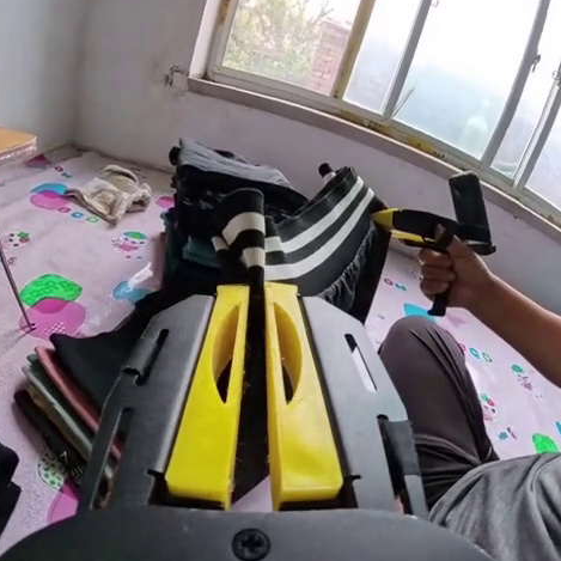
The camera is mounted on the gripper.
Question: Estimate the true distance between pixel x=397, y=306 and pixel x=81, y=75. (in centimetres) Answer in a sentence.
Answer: The vector from pixel x=397, y=306 to pixel x=81, y=75 has a length of 199.0 cm.

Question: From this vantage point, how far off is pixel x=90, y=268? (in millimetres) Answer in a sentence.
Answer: From the lens, pixel x=90, y=268 is about 875 mm away.

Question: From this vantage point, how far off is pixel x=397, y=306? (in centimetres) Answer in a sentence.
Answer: Relative to the camera, pixel x=397, y=306 sits at a depth of 134.9 cm.

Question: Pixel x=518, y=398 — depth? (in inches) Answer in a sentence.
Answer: Measured from the camera, pixel x=518, y=398 is 46.0 in away.

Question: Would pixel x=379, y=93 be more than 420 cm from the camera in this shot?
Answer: No.

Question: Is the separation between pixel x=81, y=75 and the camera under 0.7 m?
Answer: No.

